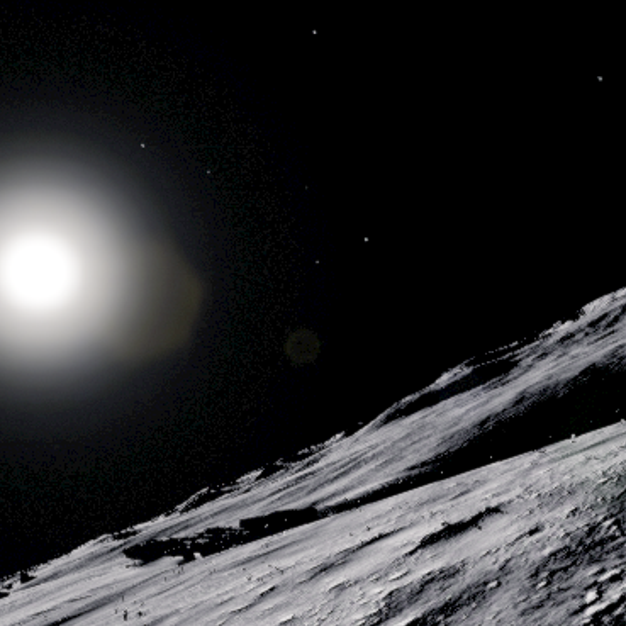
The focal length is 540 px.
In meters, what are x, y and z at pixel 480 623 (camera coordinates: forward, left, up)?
(1.65, -0.56, -1.04)

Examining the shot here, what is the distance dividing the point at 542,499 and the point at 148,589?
7204mm

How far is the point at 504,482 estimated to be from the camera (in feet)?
14.6

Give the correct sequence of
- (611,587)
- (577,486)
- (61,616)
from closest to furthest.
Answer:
(611,587), (577,486), (61,616)

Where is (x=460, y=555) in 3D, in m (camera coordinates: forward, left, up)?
(2.48, -0.73, -1.20)

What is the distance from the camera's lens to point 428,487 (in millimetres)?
6859

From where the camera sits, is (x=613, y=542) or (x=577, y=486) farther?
(x=577, y=486)

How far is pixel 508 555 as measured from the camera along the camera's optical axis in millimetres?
2178

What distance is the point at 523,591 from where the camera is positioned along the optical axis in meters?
1.75

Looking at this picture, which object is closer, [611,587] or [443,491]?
[611,587]

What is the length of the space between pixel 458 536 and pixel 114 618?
4934mm

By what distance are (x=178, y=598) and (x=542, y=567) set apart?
489 cm

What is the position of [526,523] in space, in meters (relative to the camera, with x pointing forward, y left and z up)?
(2.51, -1.07, -1.07)

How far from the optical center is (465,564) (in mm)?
2322

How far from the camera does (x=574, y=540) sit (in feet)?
6.57

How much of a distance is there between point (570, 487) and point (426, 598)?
1.19 metres

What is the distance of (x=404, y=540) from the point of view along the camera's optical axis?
333cm

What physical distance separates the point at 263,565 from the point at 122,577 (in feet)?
43.3

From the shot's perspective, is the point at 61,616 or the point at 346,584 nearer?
the point at 346,584

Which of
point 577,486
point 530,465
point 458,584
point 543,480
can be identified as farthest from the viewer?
point 530,465

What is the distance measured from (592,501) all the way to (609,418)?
8231 cm

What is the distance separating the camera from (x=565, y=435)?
72559mm
